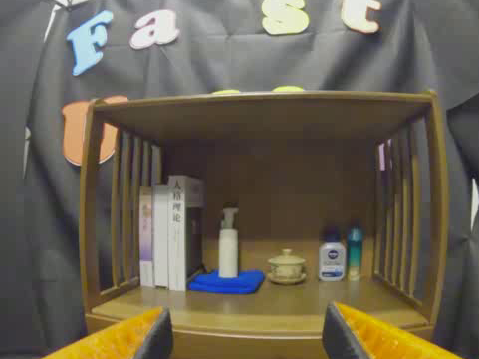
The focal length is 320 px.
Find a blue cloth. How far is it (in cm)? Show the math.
Pixel: (210, 281)
Edges: (190, 282), (262, 282)
Apparent span = 262 - 190 = 72 px
Physical span ≈ 16.4 cm
Distance = focal length × physical span / apparent span = 320 × 16.4 / 72 = 72.9 cm
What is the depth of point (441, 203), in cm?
39.6
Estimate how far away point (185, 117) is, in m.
0.584
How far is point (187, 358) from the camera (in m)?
0.402
